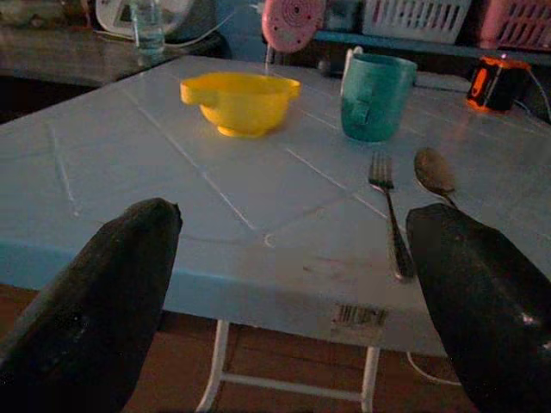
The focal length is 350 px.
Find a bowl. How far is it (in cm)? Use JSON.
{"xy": [238, 102], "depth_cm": 34.9}
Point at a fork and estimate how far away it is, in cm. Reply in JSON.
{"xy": [399, 249], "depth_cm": 22.9}
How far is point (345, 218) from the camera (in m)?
0.259
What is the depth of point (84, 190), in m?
0.262
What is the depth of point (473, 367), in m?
0.071
